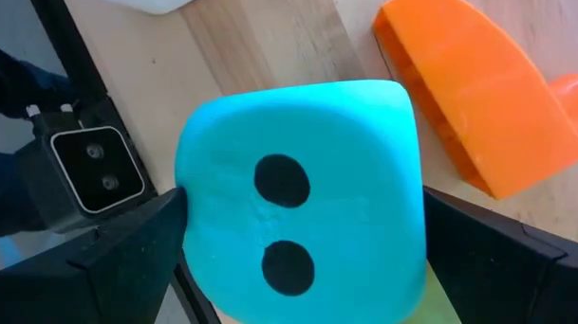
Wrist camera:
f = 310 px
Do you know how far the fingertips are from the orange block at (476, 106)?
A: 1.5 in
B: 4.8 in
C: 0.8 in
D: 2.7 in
D
